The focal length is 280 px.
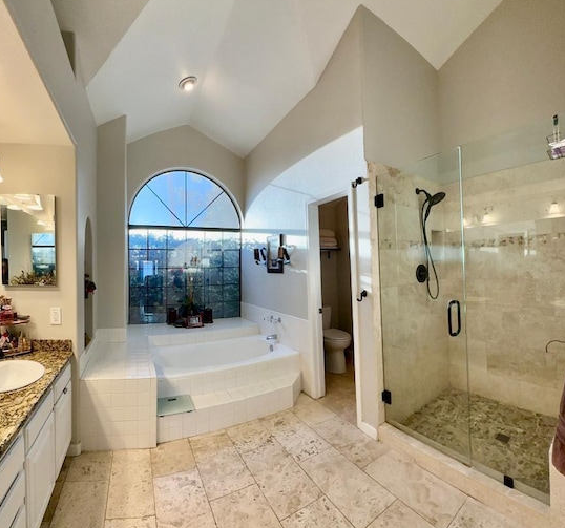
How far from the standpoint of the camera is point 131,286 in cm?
409

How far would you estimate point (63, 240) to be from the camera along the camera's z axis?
2.04 metres

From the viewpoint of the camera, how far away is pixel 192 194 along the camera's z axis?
445cm

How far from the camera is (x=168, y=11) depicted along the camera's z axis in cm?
211

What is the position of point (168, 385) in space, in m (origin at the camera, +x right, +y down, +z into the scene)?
(-1.05, 1.12, 2.50)

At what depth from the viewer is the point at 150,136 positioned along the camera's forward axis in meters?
4.04

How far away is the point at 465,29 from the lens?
8.75 ft

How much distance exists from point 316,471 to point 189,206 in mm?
3890

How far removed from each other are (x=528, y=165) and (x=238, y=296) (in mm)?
3902

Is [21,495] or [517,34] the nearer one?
[21,495]

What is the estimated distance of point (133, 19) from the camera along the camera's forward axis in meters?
2.03

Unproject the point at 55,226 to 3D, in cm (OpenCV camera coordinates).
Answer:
(-164, -27, 201)

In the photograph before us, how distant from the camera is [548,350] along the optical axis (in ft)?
7.47

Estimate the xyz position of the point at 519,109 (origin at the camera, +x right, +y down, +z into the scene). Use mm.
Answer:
(2022, -1310, 2413)

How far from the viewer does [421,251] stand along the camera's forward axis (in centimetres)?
259

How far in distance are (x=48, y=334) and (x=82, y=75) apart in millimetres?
2059

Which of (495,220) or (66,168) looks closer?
(66,168)

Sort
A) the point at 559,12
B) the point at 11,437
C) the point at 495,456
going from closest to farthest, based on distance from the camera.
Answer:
1. the point at 11,437
2. the point at 495,456
3. the point at 559,12

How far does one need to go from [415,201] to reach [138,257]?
3.75 m

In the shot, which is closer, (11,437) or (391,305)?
(11,437)

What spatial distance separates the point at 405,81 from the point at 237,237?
10.1 feet

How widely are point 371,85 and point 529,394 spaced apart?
2.94 m

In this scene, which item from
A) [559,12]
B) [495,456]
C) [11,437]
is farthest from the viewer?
[559,12]
